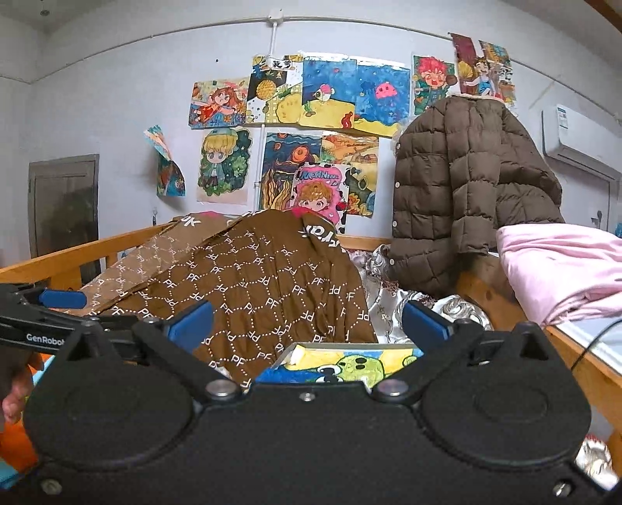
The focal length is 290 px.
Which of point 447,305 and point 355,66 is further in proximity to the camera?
point 355,66

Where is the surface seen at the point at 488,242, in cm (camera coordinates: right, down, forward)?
(43.4, -0.2, 61.8)

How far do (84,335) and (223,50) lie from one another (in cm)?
164.5

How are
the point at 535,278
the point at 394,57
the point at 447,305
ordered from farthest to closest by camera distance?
the point at 394,57, the point at 447,305, the point at 535,278

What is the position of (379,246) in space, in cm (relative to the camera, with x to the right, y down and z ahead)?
(30.0, 1.0, 127.3)

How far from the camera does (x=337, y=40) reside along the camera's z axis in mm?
1184

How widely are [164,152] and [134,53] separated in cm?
83.6

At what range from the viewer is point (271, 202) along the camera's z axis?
1324 mm

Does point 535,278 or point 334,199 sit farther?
point 334,199

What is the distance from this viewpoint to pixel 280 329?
0.740m

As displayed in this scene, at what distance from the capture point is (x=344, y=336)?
0.722 m

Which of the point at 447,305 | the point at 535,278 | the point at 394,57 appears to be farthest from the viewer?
the point at 394,57

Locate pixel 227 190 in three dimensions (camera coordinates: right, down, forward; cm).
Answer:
(-41.1, -25.8, 134.2)

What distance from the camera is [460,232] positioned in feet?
2.222

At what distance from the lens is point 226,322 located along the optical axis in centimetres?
72.1

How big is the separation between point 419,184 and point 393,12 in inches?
42.26

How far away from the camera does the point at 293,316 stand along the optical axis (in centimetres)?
77.1

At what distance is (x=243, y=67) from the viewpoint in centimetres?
125.5

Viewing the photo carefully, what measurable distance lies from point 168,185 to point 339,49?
44.05 inches

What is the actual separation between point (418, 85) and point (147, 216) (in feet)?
5.081

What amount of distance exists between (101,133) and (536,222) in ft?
7.317

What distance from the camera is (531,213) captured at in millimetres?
677
